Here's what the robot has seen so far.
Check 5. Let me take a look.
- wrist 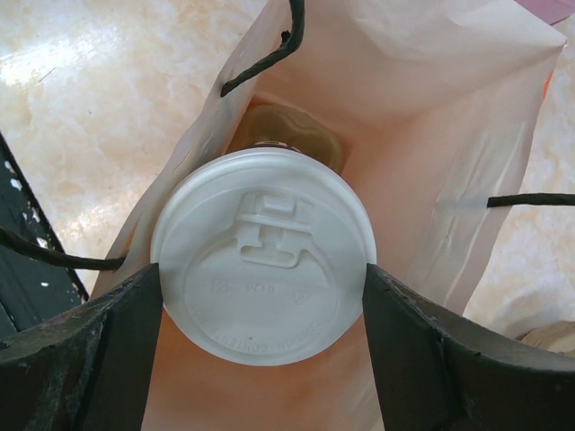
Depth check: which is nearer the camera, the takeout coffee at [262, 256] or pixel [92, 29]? takeout coffee at [262, 256]
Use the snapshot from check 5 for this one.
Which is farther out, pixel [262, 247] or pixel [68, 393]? pixel [262, 247]
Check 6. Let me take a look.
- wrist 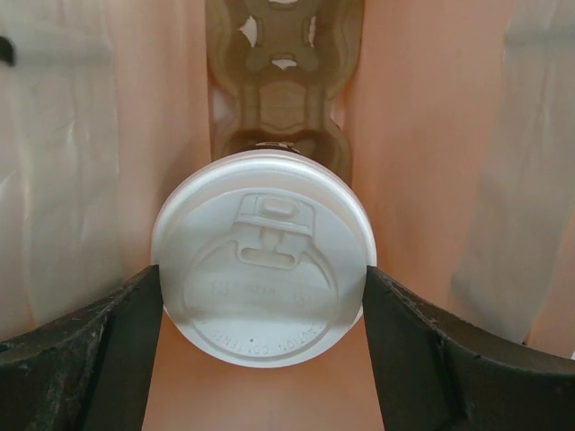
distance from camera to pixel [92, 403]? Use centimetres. 8.0
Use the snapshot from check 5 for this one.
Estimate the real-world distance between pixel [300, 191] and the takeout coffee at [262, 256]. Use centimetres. 2.7
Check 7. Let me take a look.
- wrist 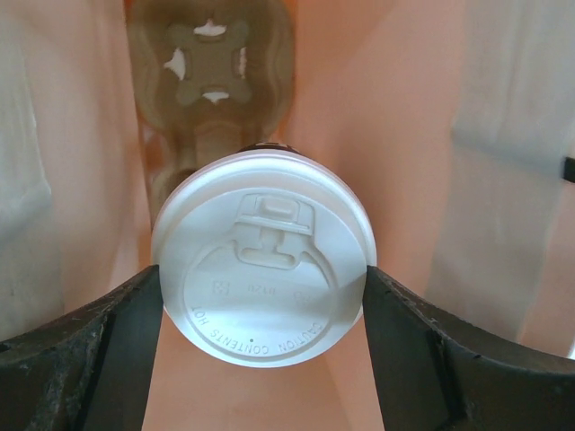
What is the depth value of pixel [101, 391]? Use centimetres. 8.5
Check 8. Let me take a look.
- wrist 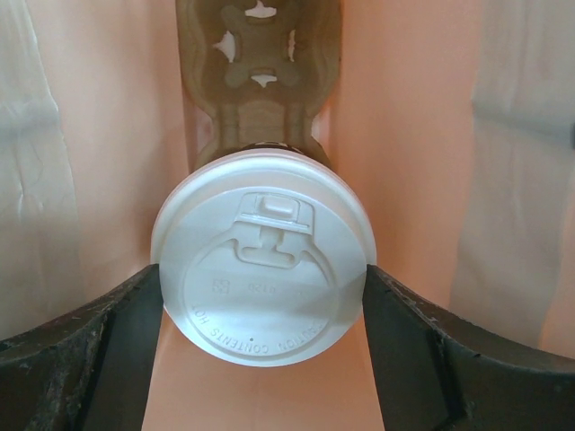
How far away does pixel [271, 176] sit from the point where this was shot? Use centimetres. 12.6
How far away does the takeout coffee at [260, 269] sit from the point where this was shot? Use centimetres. 13.8
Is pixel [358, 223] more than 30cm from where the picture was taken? no
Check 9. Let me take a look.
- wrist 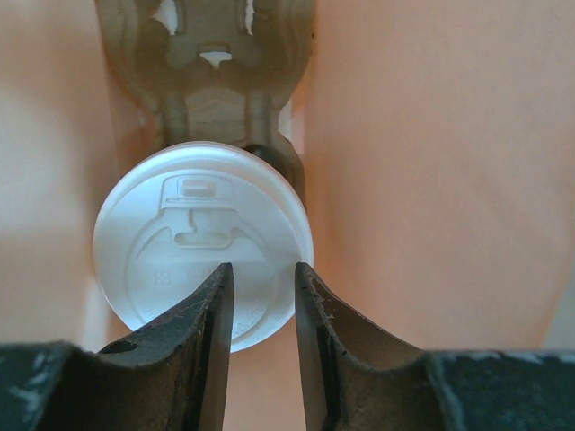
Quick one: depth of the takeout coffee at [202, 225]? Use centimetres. 15.1
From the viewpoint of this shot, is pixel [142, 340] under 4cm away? no
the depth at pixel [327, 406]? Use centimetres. 7.1
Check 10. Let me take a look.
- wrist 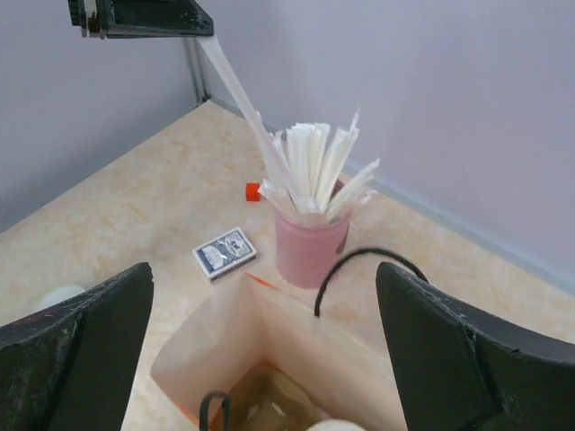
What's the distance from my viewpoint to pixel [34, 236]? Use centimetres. 68.1
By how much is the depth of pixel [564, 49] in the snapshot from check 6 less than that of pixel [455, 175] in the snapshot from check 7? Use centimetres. 4.5
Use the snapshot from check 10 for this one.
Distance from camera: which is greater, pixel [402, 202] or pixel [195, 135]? pixel [195, 135]
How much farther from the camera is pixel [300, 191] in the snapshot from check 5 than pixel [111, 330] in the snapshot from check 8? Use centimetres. 4.1
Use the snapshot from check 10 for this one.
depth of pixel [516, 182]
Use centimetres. 59.3
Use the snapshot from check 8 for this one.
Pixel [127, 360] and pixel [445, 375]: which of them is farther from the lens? pixel [127, 360]
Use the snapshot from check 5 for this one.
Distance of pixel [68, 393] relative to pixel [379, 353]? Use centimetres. 8.9
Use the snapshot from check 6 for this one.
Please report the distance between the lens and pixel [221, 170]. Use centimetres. 13.0
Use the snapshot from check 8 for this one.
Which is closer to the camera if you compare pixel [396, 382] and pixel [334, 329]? pixel [396, 382]
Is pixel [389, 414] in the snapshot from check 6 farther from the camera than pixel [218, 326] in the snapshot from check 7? no
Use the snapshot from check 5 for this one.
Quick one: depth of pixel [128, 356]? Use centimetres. 10.2
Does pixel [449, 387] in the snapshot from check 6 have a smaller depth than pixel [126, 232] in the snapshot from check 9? yes
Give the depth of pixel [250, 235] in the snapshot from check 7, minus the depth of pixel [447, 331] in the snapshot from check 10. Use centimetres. 4.3
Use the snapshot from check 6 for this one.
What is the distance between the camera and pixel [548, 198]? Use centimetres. 9.5
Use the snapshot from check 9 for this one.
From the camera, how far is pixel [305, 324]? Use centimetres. 10.7
